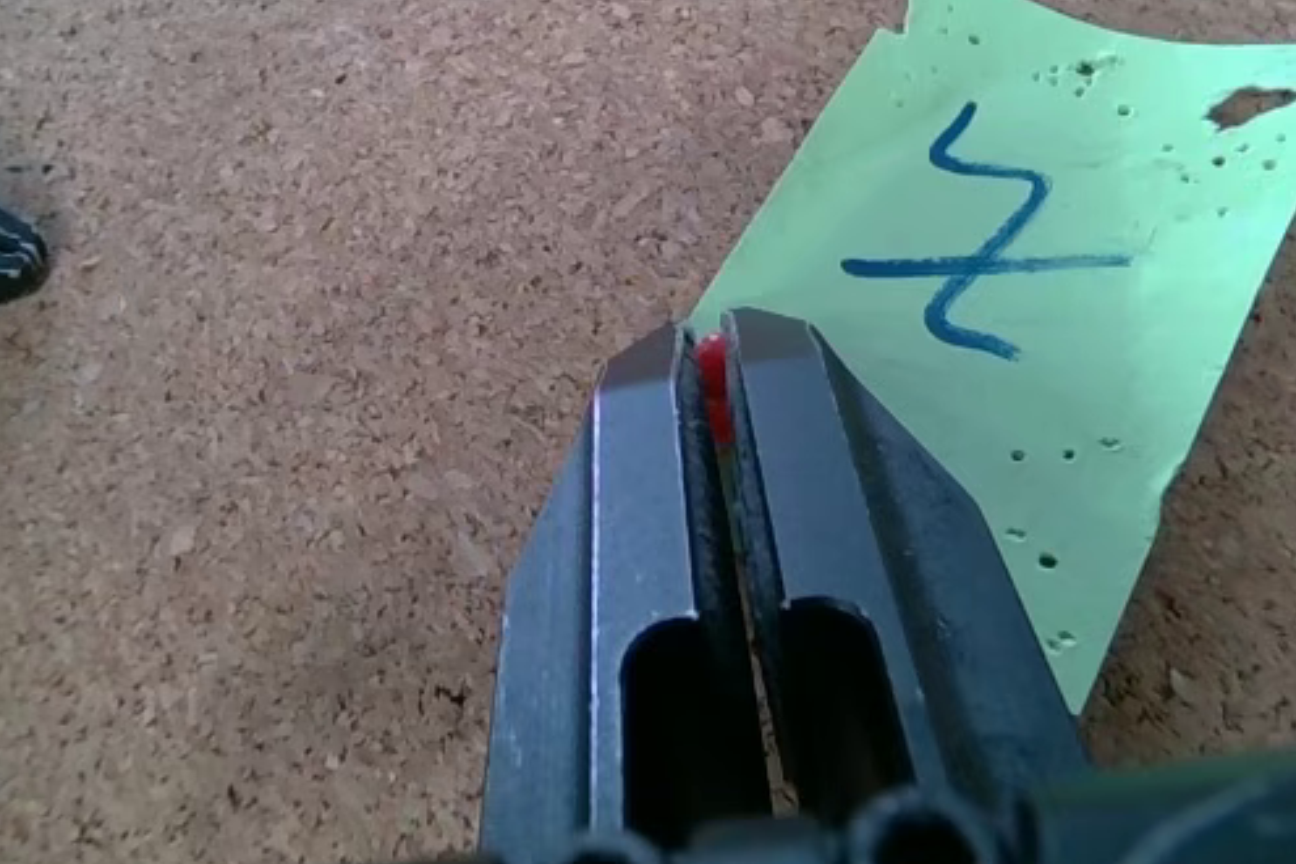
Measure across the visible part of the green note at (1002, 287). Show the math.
Real size ~ 5.1 cm
Endpoints: (773, 189), (1218, 380)
Size in pixels = sqrt((1218 - 773)**2 + (380 - 189)**2) = 484 px
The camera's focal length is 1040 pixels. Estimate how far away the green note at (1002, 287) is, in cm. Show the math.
Depth = focal length * real size / size in pixels = 1040 * 5.1 / 484 = 11.0 cm
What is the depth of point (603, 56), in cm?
14.4
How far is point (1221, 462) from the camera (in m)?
0.10
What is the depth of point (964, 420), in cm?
9.9
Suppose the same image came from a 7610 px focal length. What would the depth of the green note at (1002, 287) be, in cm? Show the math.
Depth = focal length * real size / size in pixels = 7610 * 5.1 / 484 = 80.2 cm
